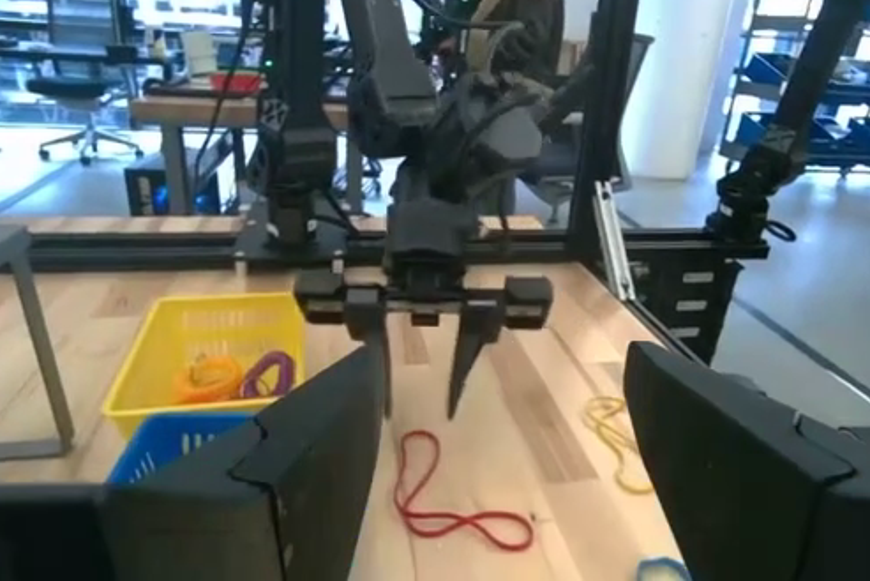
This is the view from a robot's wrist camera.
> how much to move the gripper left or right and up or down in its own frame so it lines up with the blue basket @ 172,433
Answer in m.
0.175 m left, then 0.143 m down
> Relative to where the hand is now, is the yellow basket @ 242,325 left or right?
left
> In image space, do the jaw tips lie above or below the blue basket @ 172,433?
above
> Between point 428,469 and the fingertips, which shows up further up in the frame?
the fingertips
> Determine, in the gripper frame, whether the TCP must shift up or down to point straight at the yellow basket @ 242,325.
down
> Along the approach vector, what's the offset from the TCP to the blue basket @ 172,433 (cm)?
~17.5 cm
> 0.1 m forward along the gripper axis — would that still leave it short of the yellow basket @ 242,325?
yep
